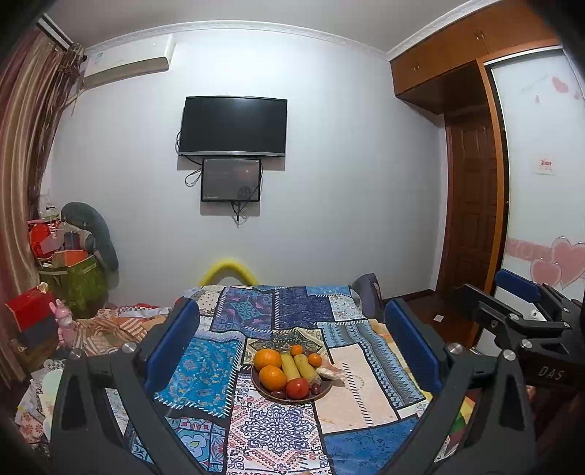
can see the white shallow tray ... N
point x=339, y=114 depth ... 1.58 metres
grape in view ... N
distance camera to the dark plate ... 0.42 metres
